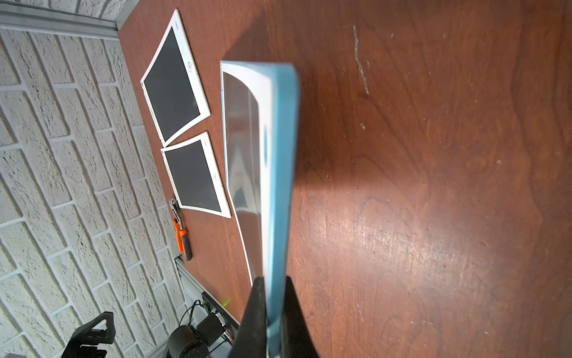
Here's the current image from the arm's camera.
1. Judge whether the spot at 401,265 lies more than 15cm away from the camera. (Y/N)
Y
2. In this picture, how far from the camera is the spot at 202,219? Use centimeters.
48.2cm
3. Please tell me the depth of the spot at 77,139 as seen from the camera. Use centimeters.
54.1cm
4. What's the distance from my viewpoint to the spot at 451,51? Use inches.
5.1in
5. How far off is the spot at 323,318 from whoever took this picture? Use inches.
11.5in
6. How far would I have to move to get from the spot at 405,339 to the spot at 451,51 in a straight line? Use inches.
10.0in
